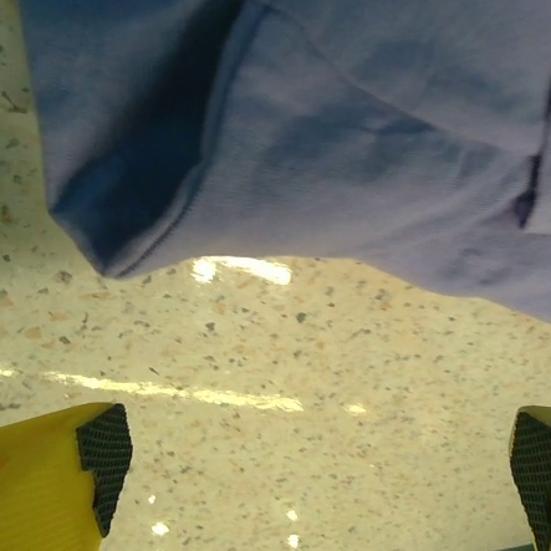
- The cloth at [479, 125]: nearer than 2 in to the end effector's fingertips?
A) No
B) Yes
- A
